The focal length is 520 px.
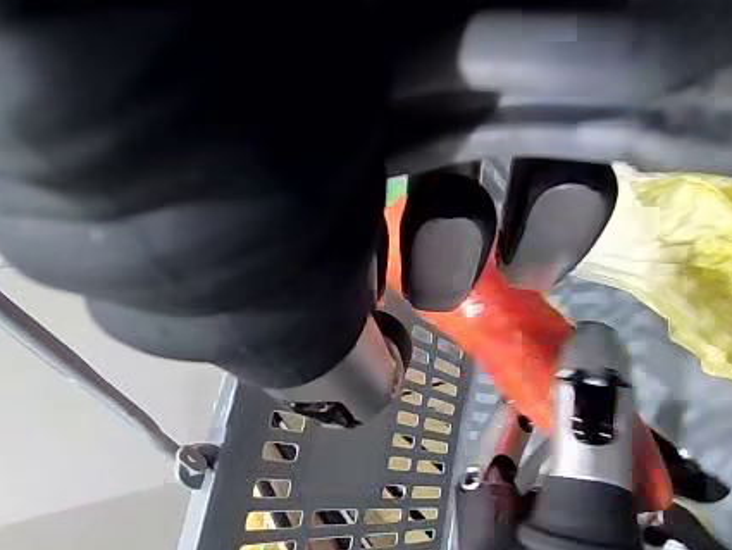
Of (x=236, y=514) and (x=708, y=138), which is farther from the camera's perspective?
(x=236, y=514)

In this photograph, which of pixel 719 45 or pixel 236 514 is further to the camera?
pixel 236 514

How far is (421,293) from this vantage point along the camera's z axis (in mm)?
118

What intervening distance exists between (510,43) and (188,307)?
0.172 feet

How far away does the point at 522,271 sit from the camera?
0.117 m

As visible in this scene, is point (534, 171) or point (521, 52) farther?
point (534, 171)

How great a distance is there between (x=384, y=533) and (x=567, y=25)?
30.4cm

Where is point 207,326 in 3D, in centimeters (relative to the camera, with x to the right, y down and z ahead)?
(-2.1, 0.7, 6.8)

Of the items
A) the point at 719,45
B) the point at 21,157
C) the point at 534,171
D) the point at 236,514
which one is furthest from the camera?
the point at 236,514

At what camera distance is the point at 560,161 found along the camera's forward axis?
3.67 inches

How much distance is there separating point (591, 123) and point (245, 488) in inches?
8.40

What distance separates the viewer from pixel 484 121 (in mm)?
77

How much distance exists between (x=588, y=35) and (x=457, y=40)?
0.63 inches

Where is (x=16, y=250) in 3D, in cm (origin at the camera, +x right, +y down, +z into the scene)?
(-4.1, -0.3, 5.9)

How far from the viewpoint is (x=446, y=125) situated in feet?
0.254

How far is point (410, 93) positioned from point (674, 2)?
32 millimetres

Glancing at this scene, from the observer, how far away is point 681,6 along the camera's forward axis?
6.6 centimetres

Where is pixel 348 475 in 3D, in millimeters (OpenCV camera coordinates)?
(-10, 113, 286)

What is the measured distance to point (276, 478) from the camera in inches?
9.64

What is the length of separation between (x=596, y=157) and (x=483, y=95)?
0.020m

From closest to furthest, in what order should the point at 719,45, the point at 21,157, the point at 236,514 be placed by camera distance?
the point at 21,157 < the point at 719,45 < the point at 236,514

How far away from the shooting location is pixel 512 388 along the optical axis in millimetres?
221

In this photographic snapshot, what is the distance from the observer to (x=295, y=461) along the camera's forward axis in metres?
0.254
